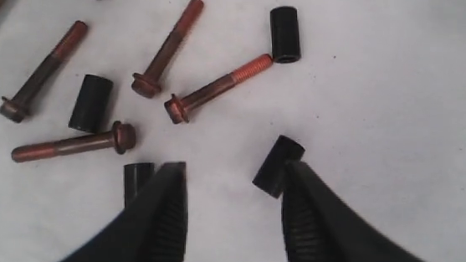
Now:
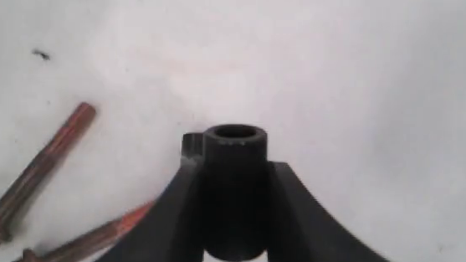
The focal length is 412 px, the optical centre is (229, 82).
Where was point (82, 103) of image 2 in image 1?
out of view
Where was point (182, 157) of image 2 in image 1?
[268, 25]
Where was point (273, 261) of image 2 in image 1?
on the gripper
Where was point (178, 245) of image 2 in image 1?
on the gripper
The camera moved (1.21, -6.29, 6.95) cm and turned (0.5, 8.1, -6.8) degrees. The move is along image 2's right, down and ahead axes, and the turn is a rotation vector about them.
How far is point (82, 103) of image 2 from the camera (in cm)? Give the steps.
Same point in image 1: out of view, so can't triangulate
Estimated depth: about 17.9 cm
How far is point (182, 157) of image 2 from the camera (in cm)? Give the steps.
Same point in image 1: (268, 25)
Lens distortion: small
With the camera's turn undone = (268, 25) rotated by (-0.5, -8.1, 6.8) degrees = (216, 30)
Parallax in y = 30 - 157 = -127 px
Pixels from centre = 30 - 82 = -52 px
Depth = (focal length * move down - pixels from centre * move ahead) / parallax = (412 * (-6.29) - (-52) * 6.95) / (-127) = (-2591.48 - (-361.4)) / (-127) = -2230.08 / (-127) = 17.6 cm
